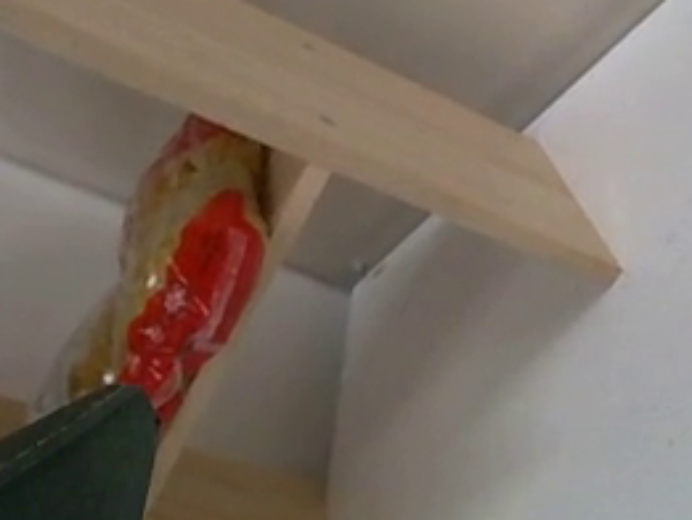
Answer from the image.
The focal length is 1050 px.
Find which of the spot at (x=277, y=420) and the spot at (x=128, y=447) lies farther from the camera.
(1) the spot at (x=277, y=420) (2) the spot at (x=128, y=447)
1

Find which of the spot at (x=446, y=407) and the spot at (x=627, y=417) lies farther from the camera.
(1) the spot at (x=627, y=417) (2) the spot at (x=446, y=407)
2

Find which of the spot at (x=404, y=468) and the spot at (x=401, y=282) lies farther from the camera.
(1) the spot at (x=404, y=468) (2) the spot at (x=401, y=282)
2

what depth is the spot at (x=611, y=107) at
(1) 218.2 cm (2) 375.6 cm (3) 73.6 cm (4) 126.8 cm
3

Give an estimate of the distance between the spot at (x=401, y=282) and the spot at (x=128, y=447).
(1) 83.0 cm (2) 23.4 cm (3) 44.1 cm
1

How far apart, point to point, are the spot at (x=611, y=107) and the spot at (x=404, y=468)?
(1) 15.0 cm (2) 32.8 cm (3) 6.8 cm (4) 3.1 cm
2

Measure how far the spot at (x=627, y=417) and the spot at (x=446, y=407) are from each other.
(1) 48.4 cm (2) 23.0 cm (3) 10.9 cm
2

